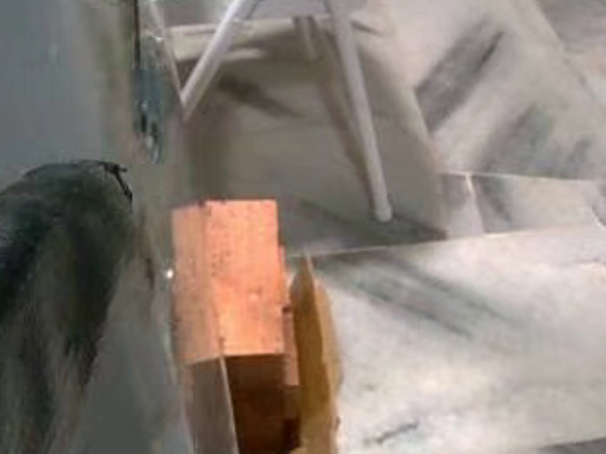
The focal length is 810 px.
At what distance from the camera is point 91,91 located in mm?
116

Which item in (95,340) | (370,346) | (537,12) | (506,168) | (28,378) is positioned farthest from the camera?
(537,12)

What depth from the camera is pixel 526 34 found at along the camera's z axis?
1441mm

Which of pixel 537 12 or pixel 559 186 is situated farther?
pixel 537 12

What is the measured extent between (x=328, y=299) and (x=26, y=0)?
937 millimetres

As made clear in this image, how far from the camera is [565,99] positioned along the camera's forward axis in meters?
1.32

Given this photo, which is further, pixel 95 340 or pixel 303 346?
pixel 303 346

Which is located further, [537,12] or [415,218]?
[537,12]

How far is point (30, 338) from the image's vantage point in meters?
0.07

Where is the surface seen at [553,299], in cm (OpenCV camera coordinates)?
(32.5, 9.2, 104.0)

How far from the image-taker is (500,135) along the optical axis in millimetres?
1251

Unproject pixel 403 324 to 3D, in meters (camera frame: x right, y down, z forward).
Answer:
(0.126, 0.120, 1.009)

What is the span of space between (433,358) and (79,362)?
36.12 inches

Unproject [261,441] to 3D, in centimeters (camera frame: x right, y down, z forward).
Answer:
(-4.2, 22.3, 86.6)

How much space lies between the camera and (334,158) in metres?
1.20

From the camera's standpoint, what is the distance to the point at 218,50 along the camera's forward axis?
0.83m

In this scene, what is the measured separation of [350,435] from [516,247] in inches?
14.28

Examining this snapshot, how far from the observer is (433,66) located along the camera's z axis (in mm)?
1371

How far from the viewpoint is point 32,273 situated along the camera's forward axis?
0.07 meters

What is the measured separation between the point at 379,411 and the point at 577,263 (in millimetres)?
356

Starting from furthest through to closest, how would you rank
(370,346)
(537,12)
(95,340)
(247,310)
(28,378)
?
1. (537,12)
2. (370,346)
3. (247,310)
4. (95,340)
5. (28,378)

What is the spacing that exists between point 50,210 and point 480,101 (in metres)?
1.28

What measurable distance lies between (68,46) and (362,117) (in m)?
0.86
